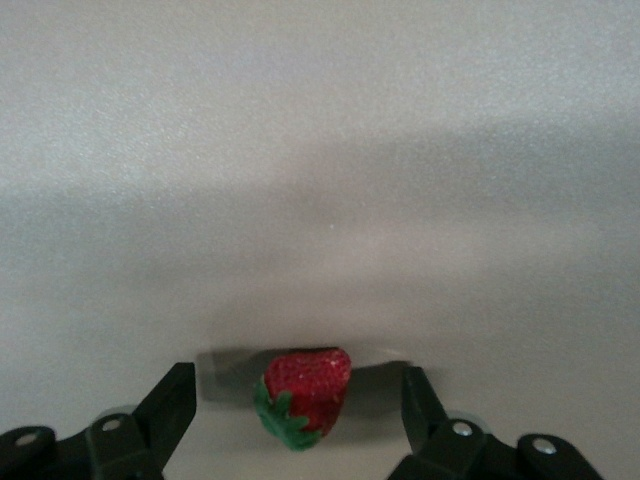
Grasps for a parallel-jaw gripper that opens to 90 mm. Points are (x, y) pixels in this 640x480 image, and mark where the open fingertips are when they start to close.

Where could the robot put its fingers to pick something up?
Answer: [[228, 378], [373, 398]]

